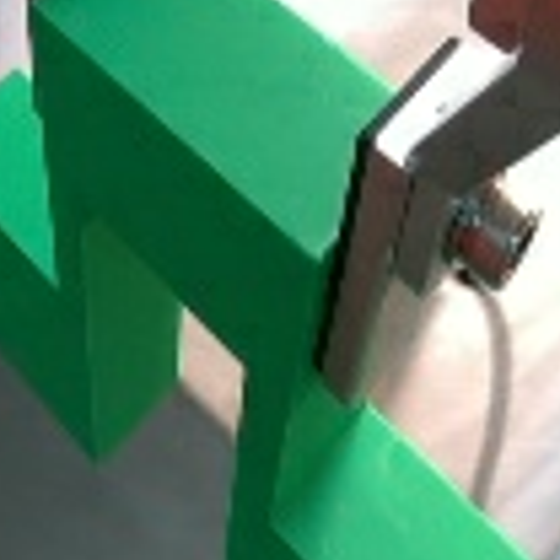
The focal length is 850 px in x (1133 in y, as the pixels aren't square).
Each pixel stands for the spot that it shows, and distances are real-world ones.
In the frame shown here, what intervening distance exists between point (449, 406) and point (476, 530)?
1.546ft

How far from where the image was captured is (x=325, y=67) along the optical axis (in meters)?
0.133

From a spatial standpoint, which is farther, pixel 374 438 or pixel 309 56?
pixel 374 438

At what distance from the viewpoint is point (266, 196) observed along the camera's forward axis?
0.119 metres

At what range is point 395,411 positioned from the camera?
62.6 centimetres

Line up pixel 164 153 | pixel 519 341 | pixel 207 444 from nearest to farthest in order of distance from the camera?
pixel 164 153 < pixel 207 444 < pixel 519 341

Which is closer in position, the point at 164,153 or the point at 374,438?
the point at 164,153

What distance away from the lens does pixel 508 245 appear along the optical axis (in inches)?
4.00

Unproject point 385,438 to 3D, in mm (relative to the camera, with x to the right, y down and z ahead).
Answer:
(19, 23, 162)

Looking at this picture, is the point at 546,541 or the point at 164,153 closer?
the point at 164,153

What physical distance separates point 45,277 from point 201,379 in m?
0.482

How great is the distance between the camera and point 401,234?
0.104 m

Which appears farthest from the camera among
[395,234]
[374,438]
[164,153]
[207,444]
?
[207,444]

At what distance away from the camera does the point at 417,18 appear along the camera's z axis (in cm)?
65.7

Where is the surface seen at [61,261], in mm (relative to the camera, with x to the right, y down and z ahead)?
(-43, -3, 162)

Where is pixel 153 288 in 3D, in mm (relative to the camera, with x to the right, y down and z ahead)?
(-27, 1, 181)

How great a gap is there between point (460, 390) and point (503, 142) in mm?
534

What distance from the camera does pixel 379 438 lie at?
162 millimetres

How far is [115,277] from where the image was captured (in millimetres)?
168

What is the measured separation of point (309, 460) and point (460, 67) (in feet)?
0.220

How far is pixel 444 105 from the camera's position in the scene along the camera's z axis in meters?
0.102

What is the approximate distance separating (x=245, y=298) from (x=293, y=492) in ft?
0.129
